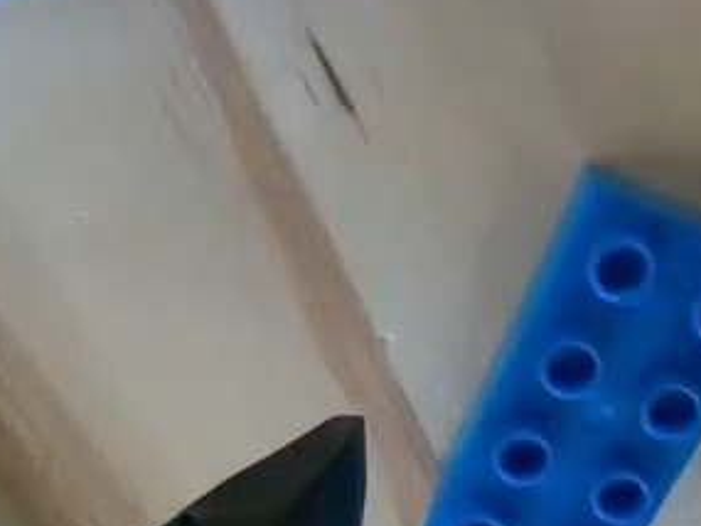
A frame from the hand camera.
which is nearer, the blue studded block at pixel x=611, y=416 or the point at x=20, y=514 The blue studded block at pixel x=611, y=416 is nearer the lens.
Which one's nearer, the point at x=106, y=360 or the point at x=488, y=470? It's the point at x=488, y=470.
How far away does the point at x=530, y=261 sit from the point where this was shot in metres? Looks like 0.129 metres.
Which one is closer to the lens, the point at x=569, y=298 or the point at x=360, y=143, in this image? The point at x=569, y=298 is the nearer one.
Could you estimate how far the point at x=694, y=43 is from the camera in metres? Around 0.113 metres.
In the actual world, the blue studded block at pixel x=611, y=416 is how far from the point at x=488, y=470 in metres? They're about 0.021 metres apart.
